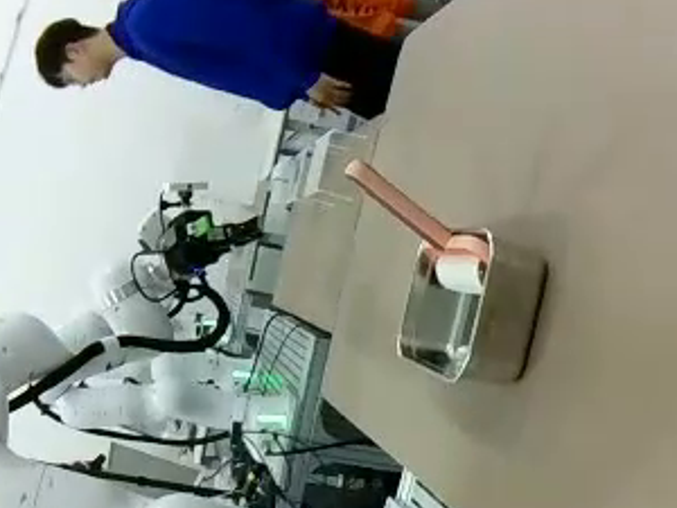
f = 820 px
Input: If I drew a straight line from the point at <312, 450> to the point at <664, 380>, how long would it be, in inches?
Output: 70.1
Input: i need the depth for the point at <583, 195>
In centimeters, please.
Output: 62.2
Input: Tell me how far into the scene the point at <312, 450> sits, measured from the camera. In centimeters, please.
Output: 216.9
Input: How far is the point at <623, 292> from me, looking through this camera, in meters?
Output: 0.538
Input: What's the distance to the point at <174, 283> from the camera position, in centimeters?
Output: 134.4
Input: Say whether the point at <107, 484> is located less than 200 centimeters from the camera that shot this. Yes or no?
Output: Yes.
